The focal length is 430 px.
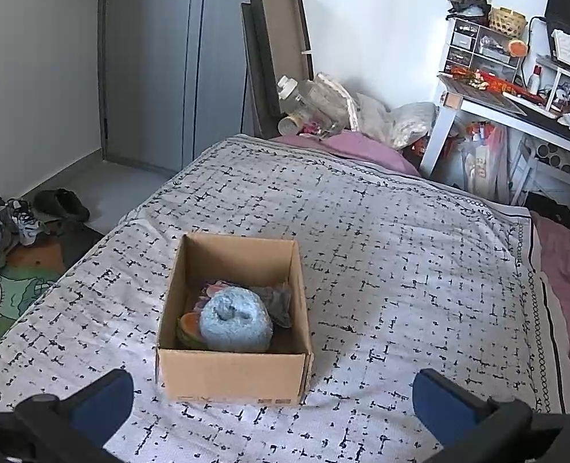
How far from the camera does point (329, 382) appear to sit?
485mm

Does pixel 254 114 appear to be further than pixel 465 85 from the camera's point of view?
Yes

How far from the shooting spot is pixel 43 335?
477 mm

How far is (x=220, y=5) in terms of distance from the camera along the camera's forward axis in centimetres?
141.6

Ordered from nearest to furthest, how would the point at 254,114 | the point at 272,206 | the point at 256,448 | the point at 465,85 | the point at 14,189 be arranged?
the point at 256,448, the point at 272,206, the point at 465,85, the point at 254,114, the point at 14,189

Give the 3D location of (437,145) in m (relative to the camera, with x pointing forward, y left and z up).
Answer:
(1.071, -0.403, 0.233)

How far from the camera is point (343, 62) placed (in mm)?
1396

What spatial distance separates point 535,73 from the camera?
1.103m

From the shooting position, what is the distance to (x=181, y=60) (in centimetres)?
157.4

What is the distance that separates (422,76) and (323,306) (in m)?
1.043

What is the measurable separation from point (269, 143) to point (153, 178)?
3.089ft

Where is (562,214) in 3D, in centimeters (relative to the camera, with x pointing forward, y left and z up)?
(126.8, -96.8, 8.0)

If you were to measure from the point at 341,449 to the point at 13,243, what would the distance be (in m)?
1.360

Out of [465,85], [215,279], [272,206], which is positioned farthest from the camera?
[465,85]

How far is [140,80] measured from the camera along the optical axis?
1671 mm

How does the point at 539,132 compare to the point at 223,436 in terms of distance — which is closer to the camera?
the point at 223,436

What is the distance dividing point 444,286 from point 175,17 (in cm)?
141.9

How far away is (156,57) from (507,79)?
4.276 feet

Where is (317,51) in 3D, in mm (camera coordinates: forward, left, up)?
(1408, -115, 631)

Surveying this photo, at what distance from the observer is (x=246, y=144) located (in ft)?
3.352

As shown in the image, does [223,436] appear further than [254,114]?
No

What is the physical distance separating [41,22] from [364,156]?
1.271 meters

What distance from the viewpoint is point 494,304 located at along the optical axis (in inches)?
24.99
